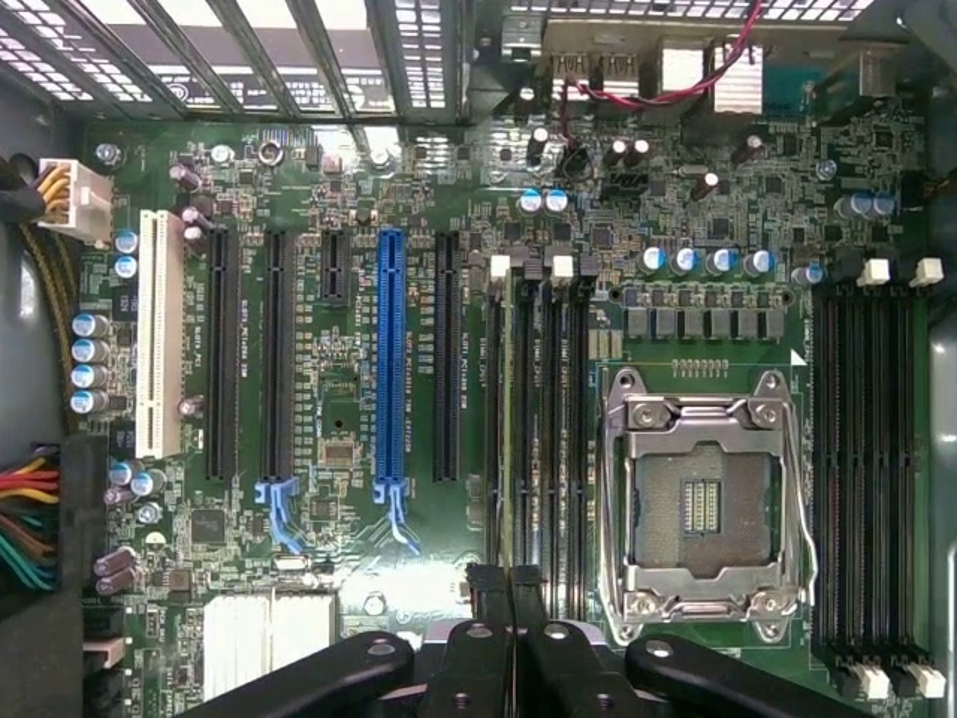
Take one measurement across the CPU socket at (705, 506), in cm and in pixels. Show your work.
Physical size ≈ 8.4 cm
Edge pixels: (705, 396), (707, 620)
Size in the image = √((707 − 705)² + (620 − 396)²) = 224 px
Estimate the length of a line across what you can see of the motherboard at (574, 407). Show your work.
Physical size ≈ 31.7 cm
Edge pixels: (77, 410), (926, 406)
Size in the image = √((926 − 77)² + (410 − 406)²) = 849 px
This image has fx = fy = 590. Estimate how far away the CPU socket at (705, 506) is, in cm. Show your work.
Depth = focal length × physical size / size in the image = 590 × 8.4 / 224 = 22.1 cm
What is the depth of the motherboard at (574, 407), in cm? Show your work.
Depth = focal length × physical size / size in the image = 590 × 31.7 / 849 = 22.0 cm
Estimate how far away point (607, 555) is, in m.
0.219
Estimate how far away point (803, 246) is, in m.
0.227
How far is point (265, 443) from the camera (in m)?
0.215
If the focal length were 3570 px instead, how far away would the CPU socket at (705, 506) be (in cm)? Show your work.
Depth = focal length × physical size / size in the image = 3570 × 8.4 / 224 = 133.9 cm
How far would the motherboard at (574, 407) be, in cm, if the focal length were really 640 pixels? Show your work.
Depth = focal length × physical size / size in the image = 640 × 31.7 / 849 = 23.9 cm
